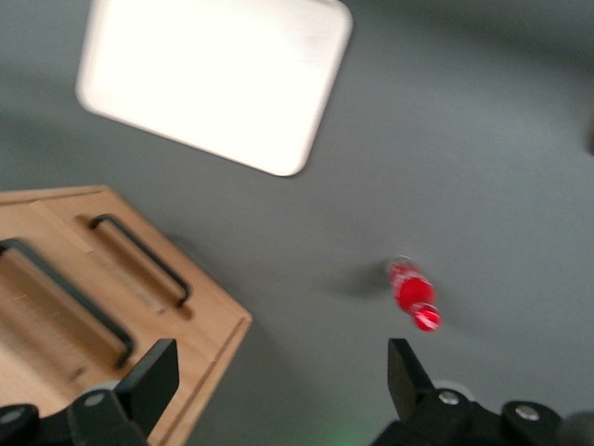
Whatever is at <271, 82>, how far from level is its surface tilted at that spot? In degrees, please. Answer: 0°
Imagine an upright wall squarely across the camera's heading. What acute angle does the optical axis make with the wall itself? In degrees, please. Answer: 12°
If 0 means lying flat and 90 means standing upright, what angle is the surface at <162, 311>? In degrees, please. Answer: 90°
